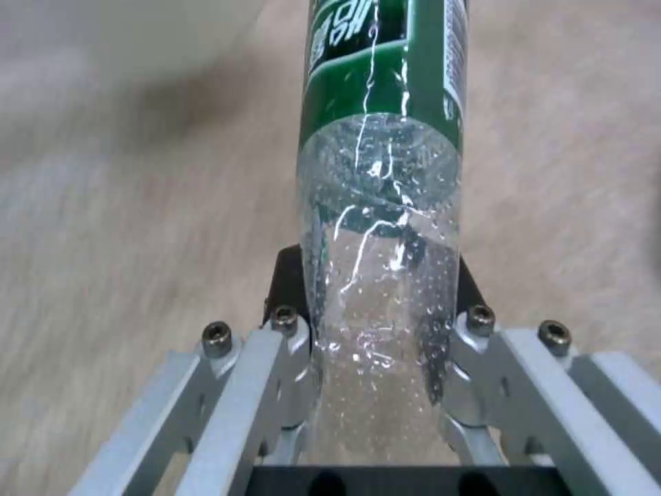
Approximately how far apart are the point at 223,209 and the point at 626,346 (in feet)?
1.026

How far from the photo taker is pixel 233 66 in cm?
37.6

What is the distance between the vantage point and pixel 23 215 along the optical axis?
256mm

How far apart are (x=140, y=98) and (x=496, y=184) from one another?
0.356 meters

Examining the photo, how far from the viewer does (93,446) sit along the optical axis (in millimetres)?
184

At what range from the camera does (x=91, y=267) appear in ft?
0.781

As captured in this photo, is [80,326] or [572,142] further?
[572,142]

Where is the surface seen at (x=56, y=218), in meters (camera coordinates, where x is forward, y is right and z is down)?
(0.257, -0.213, -0.019)

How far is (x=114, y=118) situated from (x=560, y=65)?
1.758ft

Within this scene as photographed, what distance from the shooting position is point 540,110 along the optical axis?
1.265 feet

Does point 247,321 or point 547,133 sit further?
point 547,133

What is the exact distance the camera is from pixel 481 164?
1.079 ft

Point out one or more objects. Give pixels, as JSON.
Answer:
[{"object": "bottle", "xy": [382, 207]}]

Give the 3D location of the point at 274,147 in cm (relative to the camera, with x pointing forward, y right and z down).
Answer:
(31.5, -5.5, -7.3)

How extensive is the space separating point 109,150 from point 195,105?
8.6 centimetres

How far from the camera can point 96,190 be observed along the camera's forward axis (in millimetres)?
274

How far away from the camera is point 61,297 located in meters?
0.225

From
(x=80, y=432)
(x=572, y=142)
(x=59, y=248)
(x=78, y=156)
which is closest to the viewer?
(x=80, y=432)
